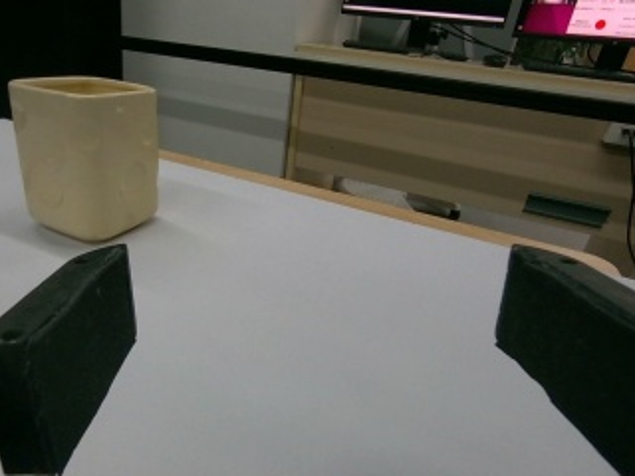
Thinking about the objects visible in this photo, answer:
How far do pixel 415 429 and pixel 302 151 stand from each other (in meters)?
1.47

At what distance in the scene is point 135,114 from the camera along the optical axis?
29.9cm

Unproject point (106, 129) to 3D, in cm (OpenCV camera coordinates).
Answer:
(-14.2, -7.3, 27.8)

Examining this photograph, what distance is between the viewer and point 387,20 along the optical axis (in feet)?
6.71

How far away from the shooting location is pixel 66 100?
0.26 metres

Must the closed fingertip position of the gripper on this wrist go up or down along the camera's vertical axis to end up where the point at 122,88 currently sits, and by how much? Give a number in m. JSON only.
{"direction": "up", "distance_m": 0.125}

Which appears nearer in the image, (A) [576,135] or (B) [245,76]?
(A) [576,135]

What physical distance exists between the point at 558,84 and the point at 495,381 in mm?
1209

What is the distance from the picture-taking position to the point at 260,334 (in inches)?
9.65

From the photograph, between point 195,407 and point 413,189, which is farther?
point 413,189

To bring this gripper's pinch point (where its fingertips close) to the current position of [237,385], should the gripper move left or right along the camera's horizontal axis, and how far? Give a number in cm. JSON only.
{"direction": "left", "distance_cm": 3.7}

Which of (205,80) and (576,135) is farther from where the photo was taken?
(205,80)

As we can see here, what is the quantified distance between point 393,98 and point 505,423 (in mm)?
1331

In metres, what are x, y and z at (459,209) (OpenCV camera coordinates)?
(0.686, -0.141, 2.179)

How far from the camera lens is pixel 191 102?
1.65 metres

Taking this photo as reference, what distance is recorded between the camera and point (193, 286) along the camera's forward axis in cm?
27.8

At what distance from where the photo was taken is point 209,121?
1.65m

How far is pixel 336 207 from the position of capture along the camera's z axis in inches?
17.70

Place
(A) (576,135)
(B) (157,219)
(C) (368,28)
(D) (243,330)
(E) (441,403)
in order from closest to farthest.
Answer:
1. (E) (441,403)
2. (D) (243,330)
3. (B) (157,219)
4. (A) (576,135)
5. (C) (368,28)

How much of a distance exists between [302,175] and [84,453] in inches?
62.99

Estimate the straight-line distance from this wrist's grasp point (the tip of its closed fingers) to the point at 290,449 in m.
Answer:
0.11

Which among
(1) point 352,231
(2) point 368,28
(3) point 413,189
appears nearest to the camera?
(1) point 352,231

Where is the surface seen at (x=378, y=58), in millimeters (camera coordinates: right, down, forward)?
(186, -564, 1373)

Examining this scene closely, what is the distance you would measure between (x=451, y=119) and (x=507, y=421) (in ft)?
4.25

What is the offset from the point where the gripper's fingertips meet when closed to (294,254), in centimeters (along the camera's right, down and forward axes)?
(-1.7, 0.7, 22.7)

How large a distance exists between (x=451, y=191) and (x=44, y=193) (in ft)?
4.42

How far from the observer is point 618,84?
3.813 feet
